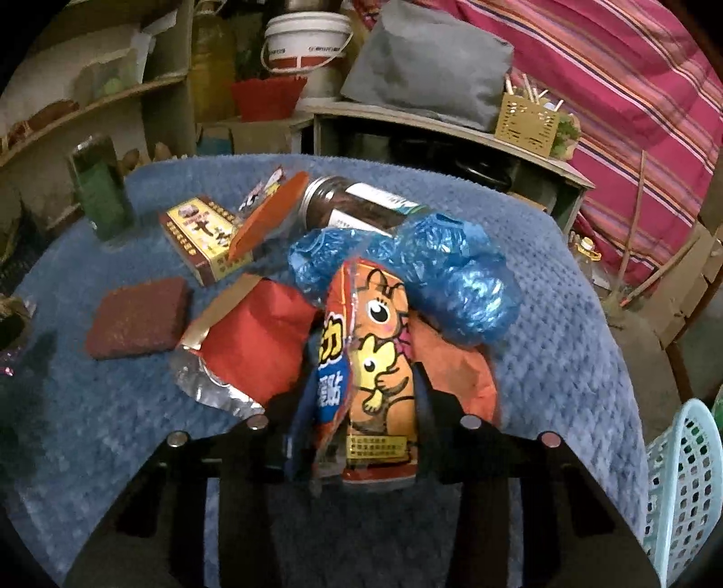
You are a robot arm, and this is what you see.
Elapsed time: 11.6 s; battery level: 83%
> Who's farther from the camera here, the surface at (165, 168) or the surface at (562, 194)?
surface at (562, 194)
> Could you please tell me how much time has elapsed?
11.6 seconds
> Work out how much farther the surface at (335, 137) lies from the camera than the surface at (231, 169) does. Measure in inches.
16.0
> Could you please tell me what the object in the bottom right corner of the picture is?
It is a light blue plastic basket with holes in its sides.
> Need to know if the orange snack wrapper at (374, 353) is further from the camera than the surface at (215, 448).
Yes.
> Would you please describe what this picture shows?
A black two-fingered gripper is at a snack package with cartoon animals on it, above a blue cloth-covered surface scattered with wrappers, a small box, a jar and other items, with cluttered shelves and a pink striped cloth behind.
